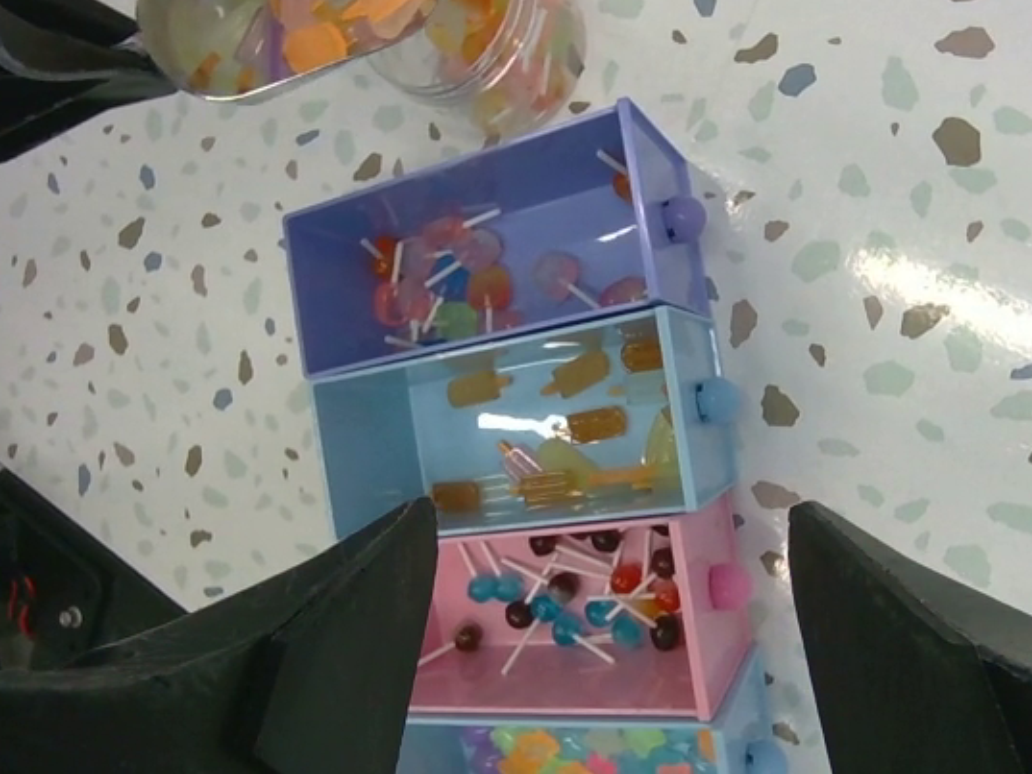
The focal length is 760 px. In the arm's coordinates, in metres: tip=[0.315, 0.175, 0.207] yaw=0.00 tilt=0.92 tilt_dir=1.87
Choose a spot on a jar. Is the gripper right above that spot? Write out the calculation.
Jar: pixel (496, 52)
Going straight down, the gripper lands at: (773, 459)
Gap right in the image ≈ -0.104 m
Gap up in the image ≈ 0.169 m
Image right, in the arm's axes = (cos(yaw), sin(yaw)) = (cos(0.00), sin(0.00)) = (1.000, 0.000)
Image up, in the arm's axes = (-sin(yaw), cos(yaw)) = (0.000, 1.000)
Move = gap right × image right + gap up × image up = -0.104 × (1.000, 0.000) + 0.169 × (0.000, 1.000) = (-0.104, 0.169) m
Target = tip + move = (0.315, 0.175) + (-0.104, 0.169) = (0.211, 0.344) m
Distance to move = √((-0.104)² + 0.169²) = 0.198 m
Lined up (within 0.02 m)? 0.198 ≥ 0.02, so no
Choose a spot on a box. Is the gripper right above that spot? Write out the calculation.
Box: pixel (548, 183)
Going straight down, the gripper lands at: (773, 459)
Gap right in the image ≈ -0.095 m
Gap up in the image ≈ 0.122 m
Image right, in the arm's axes = (cos(yaw), sin(yaw)) = (cos(0.00), sin(0.00)) = (1.000, 0.000)
Image up, in the arm's axes = (-sin(yaw), cos(yaw)) = (0.000, 1.000)
Move = gap right × image right + gap up × image up = -0.095 × (1.000, 0.000) + 0.122 × (0.000, 1.000) = (-0.095, 0.122) m
Target = tip + move = (0.315, 0.175) + (-0.095, 0.122) = (0.220, 0.297) m
Distance to move = √((-0.095)² + 0.122²) = 0.155 m
Lined up (within 0.02 m)? 0.155 ≥ 0.02, so no
